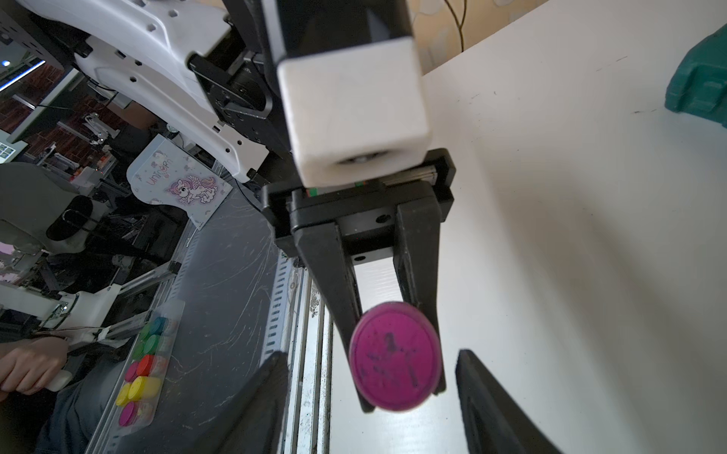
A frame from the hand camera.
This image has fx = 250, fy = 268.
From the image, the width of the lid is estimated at 3.4 cm.
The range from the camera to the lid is 9.2 cm.
